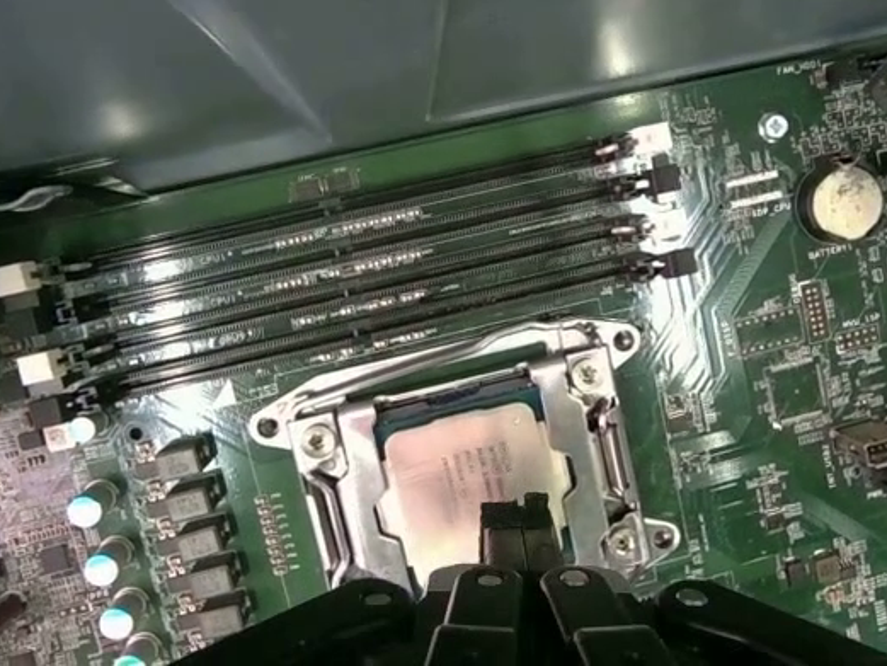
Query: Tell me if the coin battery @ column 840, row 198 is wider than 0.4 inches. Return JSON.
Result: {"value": true}
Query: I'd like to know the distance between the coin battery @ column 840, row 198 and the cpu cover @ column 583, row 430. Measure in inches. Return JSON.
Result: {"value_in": 3.6}
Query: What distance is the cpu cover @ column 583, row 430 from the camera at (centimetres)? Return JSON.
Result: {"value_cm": 17.3}
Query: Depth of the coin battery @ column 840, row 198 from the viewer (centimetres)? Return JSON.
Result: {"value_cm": 17.7}
